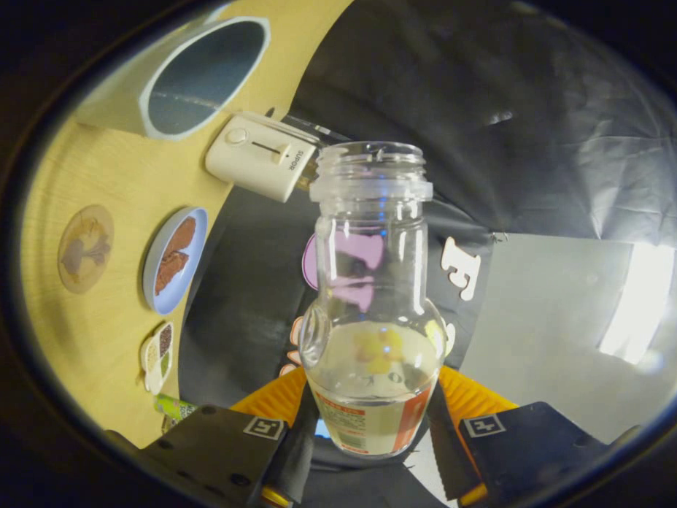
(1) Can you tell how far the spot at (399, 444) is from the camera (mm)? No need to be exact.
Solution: It's 93 millimetres away.
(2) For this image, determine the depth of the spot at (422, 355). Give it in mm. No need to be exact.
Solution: Somewhere near 78 millimetres.
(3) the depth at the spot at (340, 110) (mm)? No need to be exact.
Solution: Somewhere near 721 millimetres.
